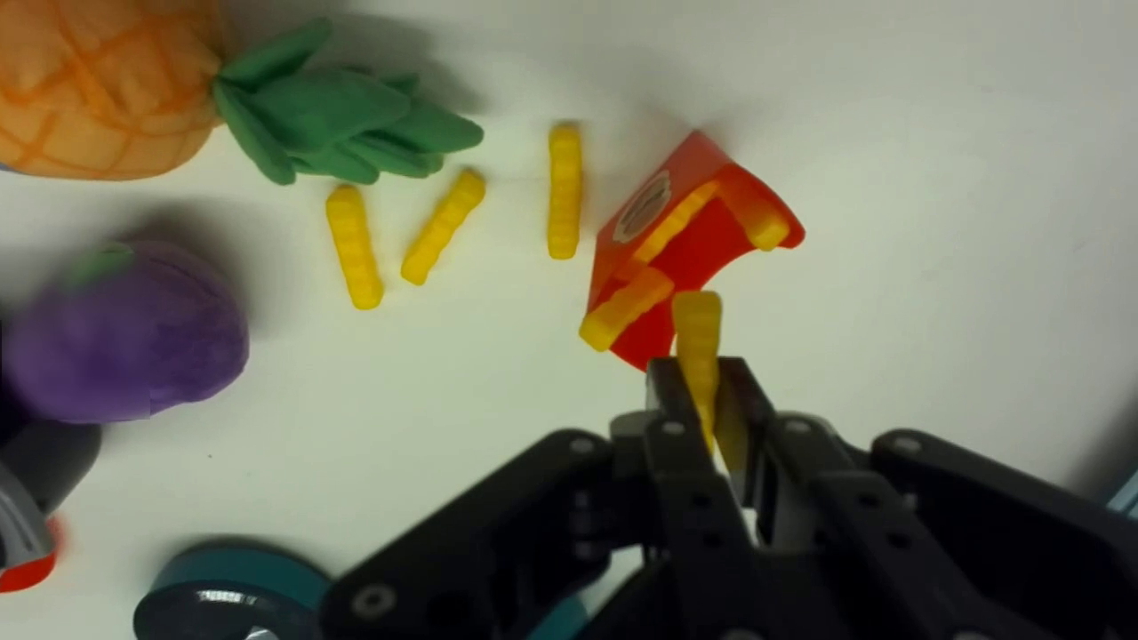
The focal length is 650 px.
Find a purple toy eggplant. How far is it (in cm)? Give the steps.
Location: (128, 339)
Opposite edges: (95, 251), (146, 417)
Size in pixels = √((146 - 95)² + (417 - 251)²) = 174 px
Real size ≈ 6.6 cm
Depth = focal length × real size / size in pixels = 650 × 6.6 / 174 = 24.7 cm
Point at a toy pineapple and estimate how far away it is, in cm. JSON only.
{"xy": [120, 83], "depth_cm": 17.8}
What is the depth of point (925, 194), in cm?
27.5
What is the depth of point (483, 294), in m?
0.296
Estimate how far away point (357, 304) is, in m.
0.284
